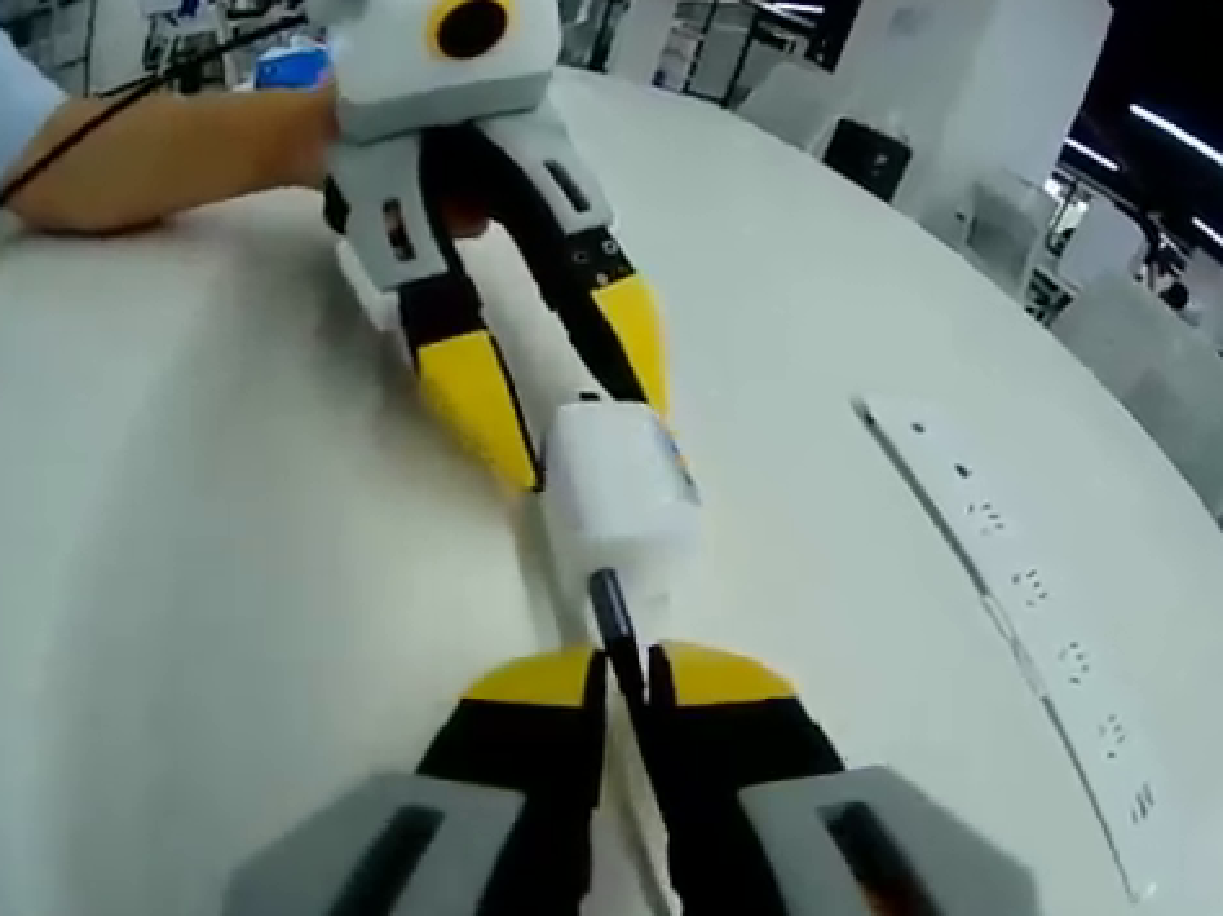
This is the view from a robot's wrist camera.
> Grasp planning: width of the adapter?
~4.1 cm.
> How far does the adapter lie from the point of view of this shot?
~13.7 cm.
> Length of the straight line joining the adapter near column 619, row 492 and the black Type-C plug near column 611, row 611?
~3.0 cm.
